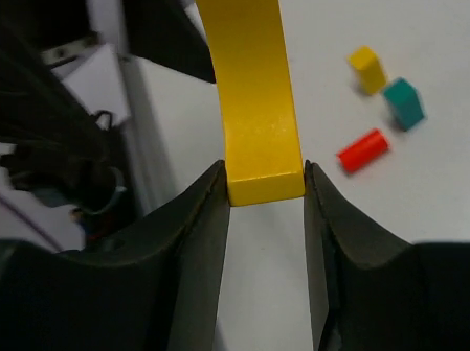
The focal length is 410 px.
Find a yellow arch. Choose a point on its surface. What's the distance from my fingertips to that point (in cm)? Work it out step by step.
Where the fingertips would meet: pixel (268, 171), depth ≈ 14.9 cm
Yellow arch: pixel (249, 68), depth ≈ 13.8 cm
Forward = object depth - fingertip depth = 13.8 - 14.9 = -1.1 cm
Right of the fingertips ≈ -0.6 cm
Down from the fingertips ≈ -3.6 cm
Distance = √(forward² + right² + down²) = √((-1.1)² + (-0.6)² + (-3.6)²) = 3.8 cm
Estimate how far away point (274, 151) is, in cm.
13.1
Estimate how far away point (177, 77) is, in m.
0.634
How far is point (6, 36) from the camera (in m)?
0.162
